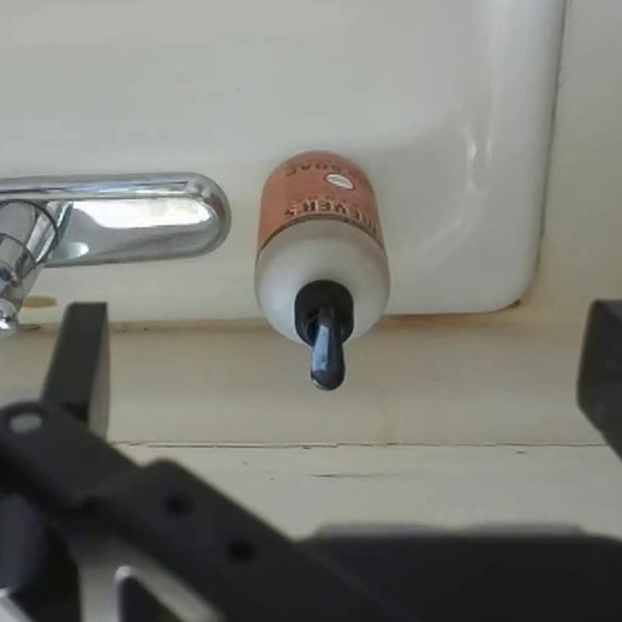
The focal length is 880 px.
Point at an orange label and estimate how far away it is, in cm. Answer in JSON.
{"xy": [317, 186], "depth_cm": 45.7}
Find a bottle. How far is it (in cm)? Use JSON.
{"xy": [323, 267], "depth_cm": 40.4}
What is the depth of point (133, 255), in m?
0.550
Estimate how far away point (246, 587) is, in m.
0.080
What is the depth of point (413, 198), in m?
0.530
